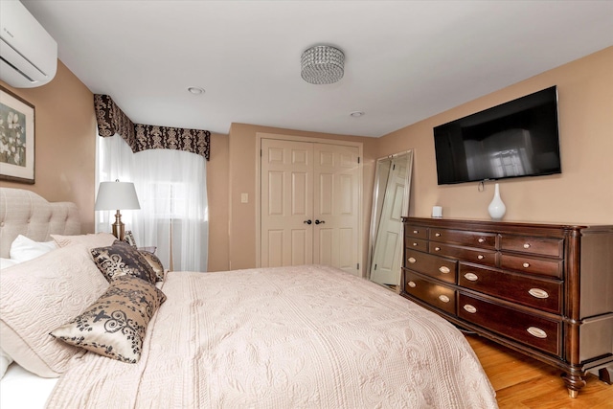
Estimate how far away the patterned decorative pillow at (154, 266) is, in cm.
204.5
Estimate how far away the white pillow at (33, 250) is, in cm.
139.3
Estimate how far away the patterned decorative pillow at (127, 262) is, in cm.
157.9
